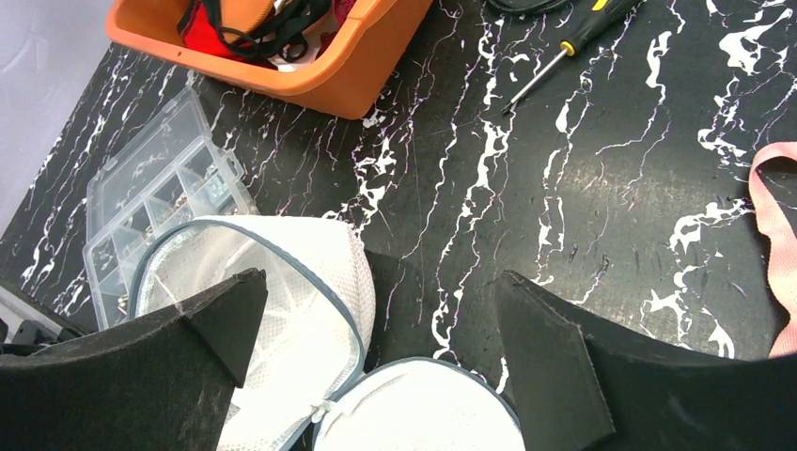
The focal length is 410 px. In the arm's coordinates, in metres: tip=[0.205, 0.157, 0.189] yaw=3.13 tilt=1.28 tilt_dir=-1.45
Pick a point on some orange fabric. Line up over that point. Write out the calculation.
Orange fabric: pixel (771, 218)
Where the gripper would land: (484, 334)
Offset right in the image ≈ 0.187 m
Offset up in the image ≈ 0.059 m
Image right, in the arm's axes = (cos(yaw), sin(yaw)) = (cos(3.13), sin(3.13)) = (-1.000, 0.012)
Image up, in the arm's axes = (-sin(yaw), cos(yaw)) = (-0.012, -1.000)
Move = offset right × image right + offset up × image up = 0.187 × (-1.000, 0.012) + 0.059 × (-0.012, -1.000) = (-0.188, -0.057) m
New position = tip + move = (0.205, 0.157) + (-0.188, -0.057) = (0.017, 0.100) m
Distance to move = √((-0.188)² + (-0.057)²) = 0.196 m
Lined up before moving (within 0.02 m)? 0.196 ≥ 0.02, so no
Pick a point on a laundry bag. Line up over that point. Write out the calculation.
Laundry bag: pixel (419, 406)
Where the gripper would land: (484, 334)
Offset right in the image ≈ -0.046 m
Offset up in the image ≈ -0.050 m
Image right, in the arm's axes = (cos(yaw), sin(yaw)) = (cos(3.13), sin(3.13)) = (-1.000, 0.012)
Image up, in the arm's axes = (-sin(yaw), cos(yaw)) = (-0.012, -1.000)
Move = offset right × image right + offset up × image up = -0.046 × (-1.000, 0.012) + (-0.050) × (-0.012, -1.000) = (0.047, 0.049) m
New position = tip + move = (0.205, 0.157) + (0.047, 0.049) = (0.252, 0.206) m
Distance to move = √(0.047² + 0.049²) = 0.068 m
Lined up before moving (within 0.02 m)? 0.068 ≥ 0.02, so no
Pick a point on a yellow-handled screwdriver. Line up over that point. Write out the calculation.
Yellow-handled screwdriver: pixel (604, 19)
Where the gripper would land: (484, 334)
Offset right in the image ≈ 0.125 m
Offset up in the image ≈ 0.244 m
Image right, in the arm's axes = (cos(yaw), sin(yaw)) = (cos(3.13), sin(3.13)) = (-1.000, 0.012)
Image up, in the arm's axes = (-sin(yaw), cos(yaw)) = (-0.012, -1.000)
Move = offset right × image right + offset up × image up = 0.125 × (-1.000, 0.012) + 0.244 × (-0.012, -1.000) = (-0.128, -0.242) m
New position = tip + move = (0.205, 0.157) + (-0.128, -0.242) = (0.077, -0.085) m
Distance to move = √((-0.128)² + (-0.242)²) = 0.274 m
Lined up before moving (within 0.02 m)? 0.274 ≥ 0.02, so no
